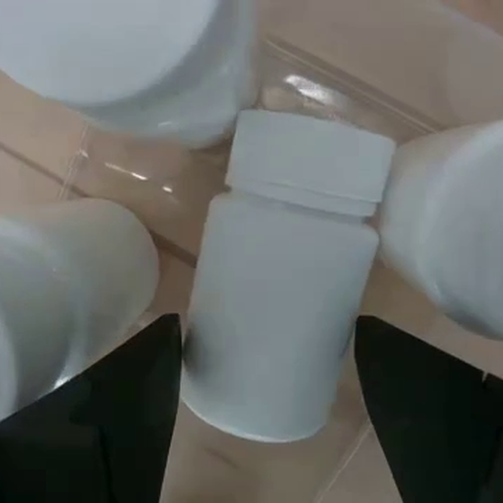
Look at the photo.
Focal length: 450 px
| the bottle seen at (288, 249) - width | 0.04 m. |
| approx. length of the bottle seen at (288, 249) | 0.07 m. |
